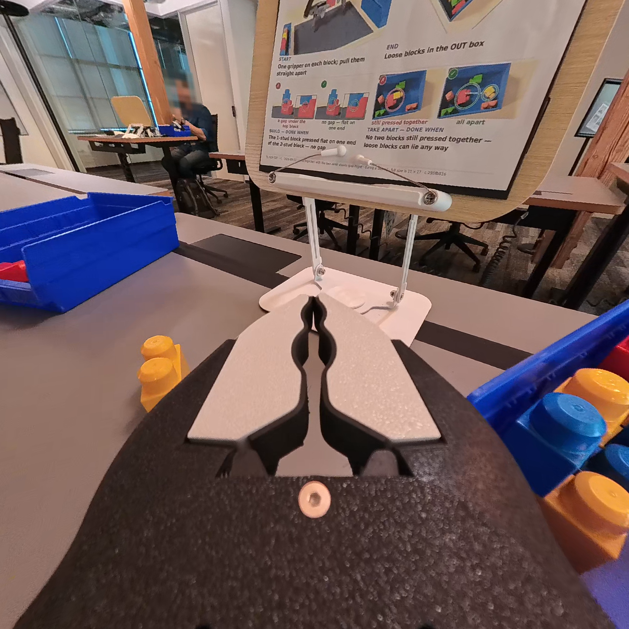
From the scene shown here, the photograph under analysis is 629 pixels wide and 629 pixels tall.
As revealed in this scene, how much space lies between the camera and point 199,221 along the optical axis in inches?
29.09

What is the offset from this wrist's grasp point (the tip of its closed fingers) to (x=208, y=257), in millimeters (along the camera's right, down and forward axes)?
(-216, -107, 396)

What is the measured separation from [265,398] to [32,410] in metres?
0.318

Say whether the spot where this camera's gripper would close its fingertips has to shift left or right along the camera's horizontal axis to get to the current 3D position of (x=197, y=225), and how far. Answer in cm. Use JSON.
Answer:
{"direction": "left", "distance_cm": 31.3}

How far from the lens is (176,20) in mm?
4555

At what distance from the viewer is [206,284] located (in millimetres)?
449

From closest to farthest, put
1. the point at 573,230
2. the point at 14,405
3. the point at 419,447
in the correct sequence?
the point at 419,447 → the point at 14,405 → the point at 573,230

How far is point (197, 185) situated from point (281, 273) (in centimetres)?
327.1

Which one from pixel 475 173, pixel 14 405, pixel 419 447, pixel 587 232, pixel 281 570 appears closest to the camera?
pixel 281 570

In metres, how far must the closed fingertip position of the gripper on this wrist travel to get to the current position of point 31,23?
7.464

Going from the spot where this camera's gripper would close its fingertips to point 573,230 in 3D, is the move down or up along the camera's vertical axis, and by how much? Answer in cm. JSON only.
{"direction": "up", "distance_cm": 60.2}

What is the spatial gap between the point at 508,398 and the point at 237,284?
0.394 meters

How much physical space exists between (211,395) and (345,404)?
0.038 metres

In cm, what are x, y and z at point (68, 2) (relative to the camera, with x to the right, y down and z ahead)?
(-379.0, -480.8, 406.2)

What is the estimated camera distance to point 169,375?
0.729 ft

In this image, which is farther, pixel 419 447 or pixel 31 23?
pixel 31 23

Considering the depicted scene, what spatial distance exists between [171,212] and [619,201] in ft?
5.438

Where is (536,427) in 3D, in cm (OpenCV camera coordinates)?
(12.6, 6.4, 15.0)

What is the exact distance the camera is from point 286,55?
30.1cm

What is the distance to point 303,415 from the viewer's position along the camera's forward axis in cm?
7.4

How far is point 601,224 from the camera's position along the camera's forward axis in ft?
9.555

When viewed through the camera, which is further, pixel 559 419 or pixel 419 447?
pixel 559 419

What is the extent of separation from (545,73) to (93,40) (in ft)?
25.087

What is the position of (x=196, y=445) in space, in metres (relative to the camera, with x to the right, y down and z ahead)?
(-0.028, 0.031, 0.063)

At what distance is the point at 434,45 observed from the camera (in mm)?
226

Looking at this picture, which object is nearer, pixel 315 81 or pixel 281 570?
pixel 281 570

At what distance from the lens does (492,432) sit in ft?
0.214
